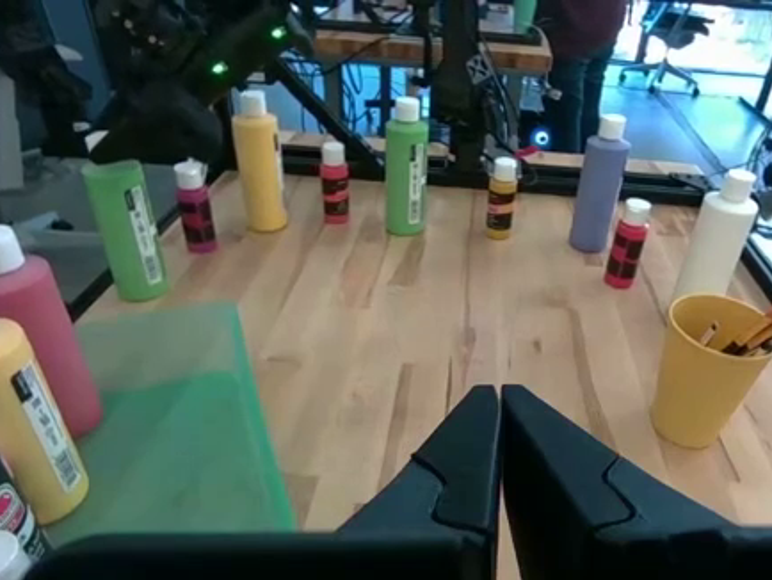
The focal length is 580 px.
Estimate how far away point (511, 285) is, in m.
0.65
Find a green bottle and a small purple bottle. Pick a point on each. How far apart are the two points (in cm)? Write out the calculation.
Green bottle: pixel (406, 157), depth: about 67.0 cm
Small purple bottle: pixel (607, 148), depth: about 65.5 cm
Gap across the image: about 22.9 cm
Depth gap = 67.0 - 65.5 = 1.5 cm
Straight-line distance = sqrt(gap across the image^2 + depth gap^2) = sqrt(22.9^2 + 1.5^2) = 22.9 cm
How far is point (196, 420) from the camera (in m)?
0.46
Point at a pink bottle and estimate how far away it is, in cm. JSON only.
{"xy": [15, 281], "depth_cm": 36.0}
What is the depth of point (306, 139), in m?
0.96
